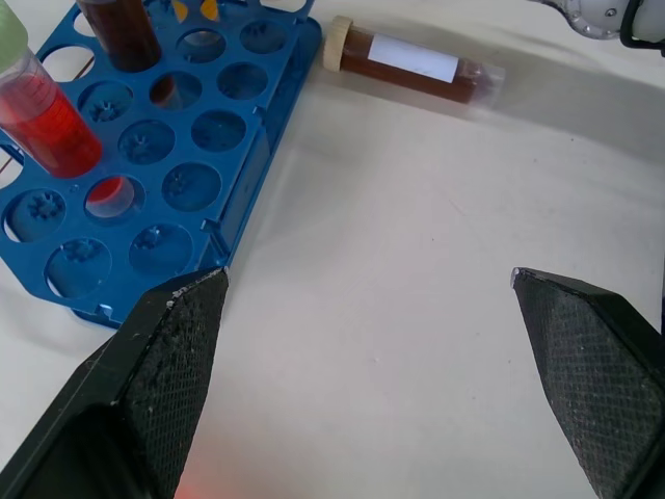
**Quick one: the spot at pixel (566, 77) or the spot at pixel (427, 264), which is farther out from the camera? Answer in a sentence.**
Of the spot at pixel (427, 264) and the spot at pixel (566, 77), the one sitting further away is the spot at pixel (566, 77).

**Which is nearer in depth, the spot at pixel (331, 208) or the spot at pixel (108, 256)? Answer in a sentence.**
Of the spot at pixel (331, 208) and the spot at pixel (108, 256), the lower depth value goes to the spot at pixel (108, 256).

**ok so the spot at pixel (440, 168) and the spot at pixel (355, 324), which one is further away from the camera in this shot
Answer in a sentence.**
Of the spot at pixel (440, 168) and the spot at pixel (355, 324), the one farther from the camera is the spot at pixel (440, 168).

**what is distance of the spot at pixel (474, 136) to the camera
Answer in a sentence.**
The distance between the camera and the spot at pixel (474, 136) comes out to 10.7 inches.

